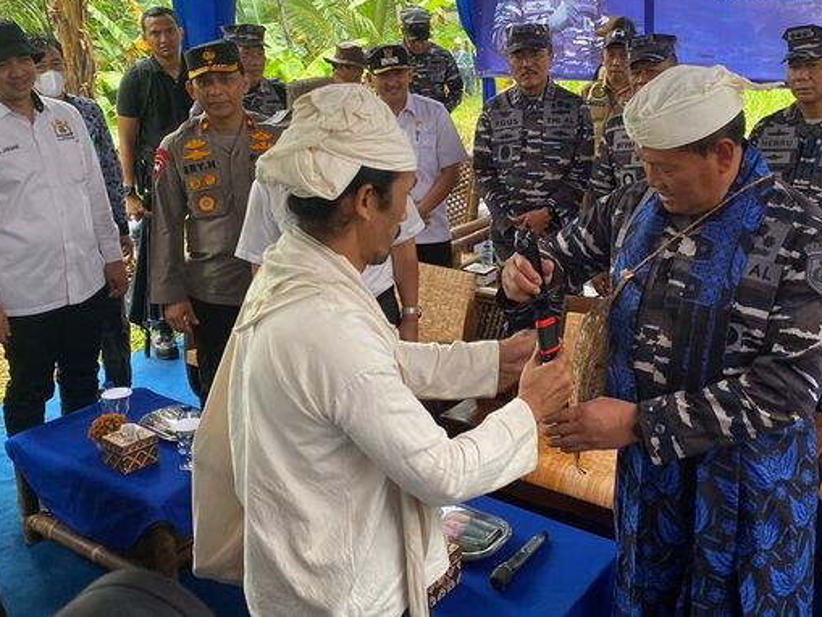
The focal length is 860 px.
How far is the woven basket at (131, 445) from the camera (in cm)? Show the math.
Opposite edges: (105, 460), (156, 435)
Physical size ≈ 19.7 cm
Apparent size = √((156 − 105)² + (460 − 435)²) = 57 px
Depth = focal length × physical size / apparent size = 860 × 19.7 / 57 = 297.2 cm
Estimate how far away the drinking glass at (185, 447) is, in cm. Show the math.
Opposite edges: (190, 415), (181, 470)
Physical size ≈ 20.0 cm
Apparent size = √((190 − 181)² + (470 − 415)²) = 56 px
Depth = focal length × physical size / apparent size = 860 × 20.0 / 56 = 307.1 cm
